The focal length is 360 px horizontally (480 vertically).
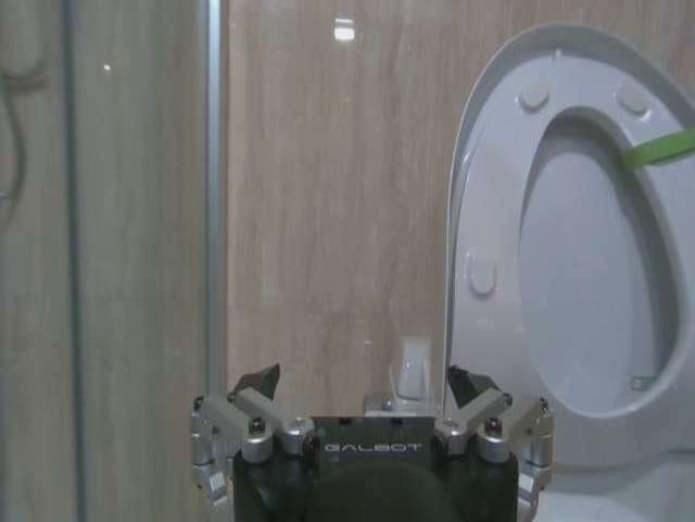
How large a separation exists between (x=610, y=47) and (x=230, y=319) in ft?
2.583

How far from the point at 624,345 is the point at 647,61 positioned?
298 millimetres

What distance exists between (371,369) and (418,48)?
1.754 ft

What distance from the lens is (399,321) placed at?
794 mm

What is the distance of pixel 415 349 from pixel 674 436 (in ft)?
1.189

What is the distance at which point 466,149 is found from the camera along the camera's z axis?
0.467m

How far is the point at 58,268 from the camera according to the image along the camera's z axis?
79.5cm

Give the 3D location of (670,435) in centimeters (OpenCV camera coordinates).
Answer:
(41.0, 16.1, 44.3)

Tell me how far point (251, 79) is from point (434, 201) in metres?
0.449

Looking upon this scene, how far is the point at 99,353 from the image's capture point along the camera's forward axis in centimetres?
79.2

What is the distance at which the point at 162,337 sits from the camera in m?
0.767

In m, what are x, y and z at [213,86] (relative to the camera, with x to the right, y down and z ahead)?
(-0.282, -0.281, 0.734)

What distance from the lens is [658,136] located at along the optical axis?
0.461 metres

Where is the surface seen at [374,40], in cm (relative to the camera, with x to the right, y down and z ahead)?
(5.5, -36.2, 75.4)

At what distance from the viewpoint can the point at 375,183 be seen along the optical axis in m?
0.777

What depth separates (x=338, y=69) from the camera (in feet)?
2.495

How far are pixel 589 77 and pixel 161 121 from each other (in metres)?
0.781

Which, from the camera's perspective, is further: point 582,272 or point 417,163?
point 417,163

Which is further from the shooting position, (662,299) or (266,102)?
(266,102)

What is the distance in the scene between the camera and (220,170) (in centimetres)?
76.0
